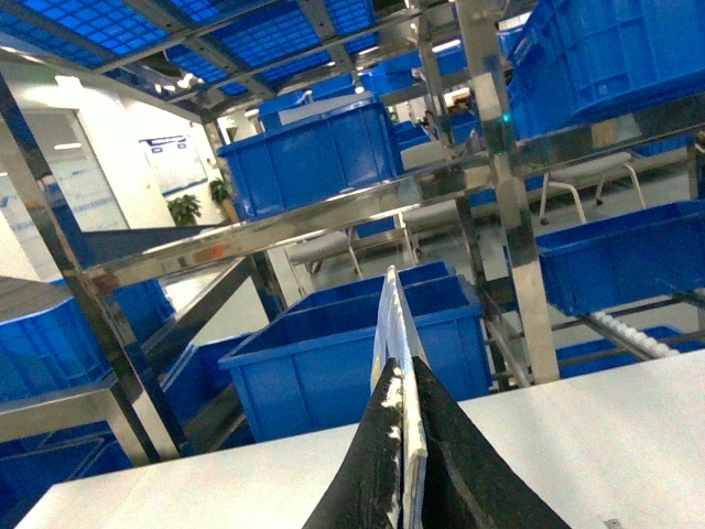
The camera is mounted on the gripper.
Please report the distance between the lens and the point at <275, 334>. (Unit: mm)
1071 millimeters or so.
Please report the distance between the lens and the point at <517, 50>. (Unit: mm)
717 millimeters or so.
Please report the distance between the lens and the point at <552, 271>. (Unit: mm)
1073 millimeters or so.
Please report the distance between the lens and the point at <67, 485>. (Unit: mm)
781 millimeters or so.
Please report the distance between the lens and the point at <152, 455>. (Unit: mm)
795 millimeters or so.
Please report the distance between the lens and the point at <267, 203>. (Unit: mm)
925 millimeters or so.
